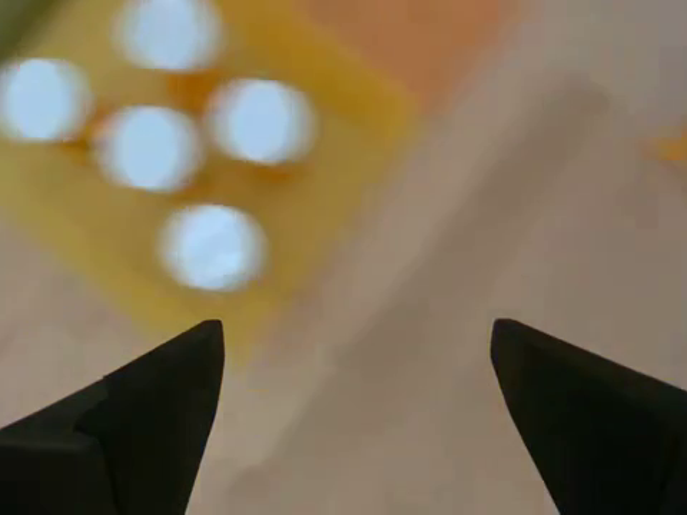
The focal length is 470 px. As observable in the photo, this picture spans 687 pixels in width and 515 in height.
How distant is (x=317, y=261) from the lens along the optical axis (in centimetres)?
30.7

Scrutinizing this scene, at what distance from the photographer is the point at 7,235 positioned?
291mm

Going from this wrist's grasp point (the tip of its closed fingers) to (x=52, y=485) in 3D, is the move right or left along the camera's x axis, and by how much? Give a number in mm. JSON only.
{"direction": "left", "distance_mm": 35}

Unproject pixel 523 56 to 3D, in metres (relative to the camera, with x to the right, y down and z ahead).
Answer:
(0.124, -0.139, 0.328)

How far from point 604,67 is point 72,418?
0.38 metres

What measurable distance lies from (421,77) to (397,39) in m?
0.03

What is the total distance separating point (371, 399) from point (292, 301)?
0.08 metres

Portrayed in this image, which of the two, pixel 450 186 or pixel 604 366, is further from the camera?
pixel 450 186

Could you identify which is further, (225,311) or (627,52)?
(627,52)

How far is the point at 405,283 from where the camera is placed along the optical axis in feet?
1.02

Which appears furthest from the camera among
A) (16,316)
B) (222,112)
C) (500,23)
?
(500,23)

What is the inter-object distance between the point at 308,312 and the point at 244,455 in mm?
101

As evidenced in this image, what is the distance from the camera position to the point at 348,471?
29.9cm

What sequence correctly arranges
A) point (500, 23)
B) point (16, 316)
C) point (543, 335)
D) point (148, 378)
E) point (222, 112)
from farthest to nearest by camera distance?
point (500, 23) > point (16, 316) > point (222, 112) > point (543, 335) > point (148, 378)

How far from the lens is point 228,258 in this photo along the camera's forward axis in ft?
0.77

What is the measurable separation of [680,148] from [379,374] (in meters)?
0.25

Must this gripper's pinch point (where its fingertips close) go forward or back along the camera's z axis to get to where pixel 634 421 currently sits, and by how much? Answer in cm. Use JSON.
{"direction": "back", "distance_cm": 4.3}

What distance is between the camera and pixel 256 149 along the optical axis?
0.790 ft

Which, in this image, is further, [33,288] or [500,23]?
[500,23]

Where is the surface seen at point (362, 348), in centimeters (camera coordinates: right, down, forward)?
(1.2, 6.0, 30.5)

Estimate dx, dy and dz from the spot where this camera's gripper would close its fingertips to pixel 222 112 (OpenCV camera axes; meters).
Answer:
(-0.068, -0.096, 0.130)

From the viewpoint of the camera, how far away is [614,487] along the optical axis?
71mm

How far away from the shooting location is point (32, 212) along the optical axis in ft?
0.84

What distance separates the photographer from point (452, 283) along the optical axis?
31.3 cm

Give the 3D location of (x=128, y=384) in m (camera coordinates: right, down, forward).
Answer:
(-0.034, 0.020, 0.071)

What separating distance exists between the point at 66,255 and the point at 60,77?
0.09 meters

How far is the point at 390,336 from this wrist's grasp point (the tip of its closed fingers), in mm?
202
